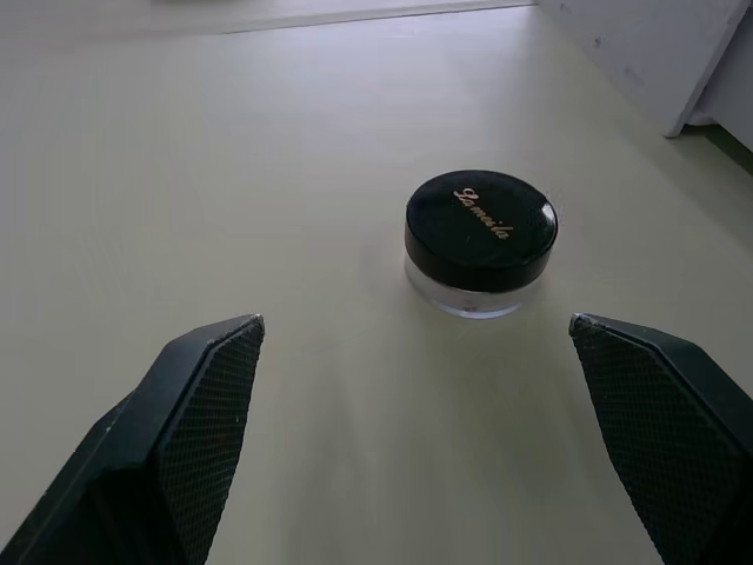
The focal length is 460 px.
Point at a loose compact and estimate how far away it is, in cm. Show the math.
Location: (479, 241)
Edges: (405, 239), (550, 249)
Apparent size = sqrt((550 - 405)^2 + (249 - 239)^2) = 145 px
True size ≈ 4.8 cm
Depth = focal length * true size / apparent size = 460 * 4.8 / 145 = 15.2 cm
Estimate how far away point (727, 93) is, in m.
0.211
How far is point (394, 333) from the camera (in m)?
0.160
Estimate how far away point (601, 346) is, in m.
0.090
